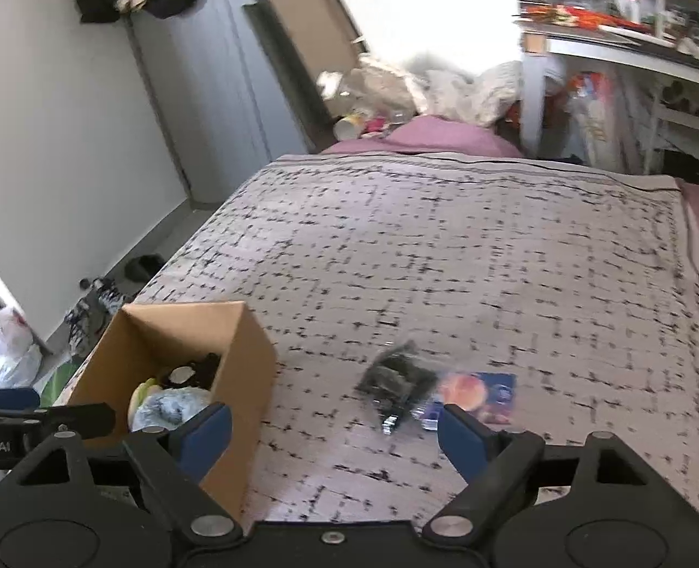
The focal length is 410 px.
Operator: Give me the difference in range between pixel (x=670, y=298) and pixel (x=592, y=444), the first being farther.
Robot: Pixel (x=670, y=298) is farther from the camera than pixel (x=592, y=444) by 28.0 cm.
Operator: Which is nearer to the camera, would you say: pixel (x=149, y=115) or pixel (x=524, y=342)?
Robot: Between pixel (x=149, y=115) and pixel (x=524, y=342), the one more in the foreground is pixel (x=524, y=342).
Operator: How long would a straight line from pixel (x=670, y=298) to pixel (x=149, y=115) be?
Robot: Pixel (x=149, y=115) lies at a distance from pixel (x=670, y=298) of about 169.2 cm.
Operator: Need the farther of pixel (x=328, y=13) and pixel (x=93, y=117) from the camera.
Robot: Of pixel (x=328, y=13) and pixel (x=93, y=117), the one with the larger depth is pixel (x=93, y=117).
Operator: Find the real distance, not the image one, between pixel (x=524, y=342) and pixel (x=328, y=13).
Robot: The distance from pixel (x=524, y=342) to pixel (x=328, y=13) is 98.9 cm.
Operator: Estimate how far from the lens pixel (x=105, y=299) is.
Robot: Pixel (x=105, y=299) appears at a camera distance of 119.0 cm.
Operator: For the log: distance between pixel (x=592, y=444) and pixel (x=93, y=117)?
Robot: The vector from pixel (x=592, y=444) to pixel (x=93, y=117) has a length of 159.2 cm.
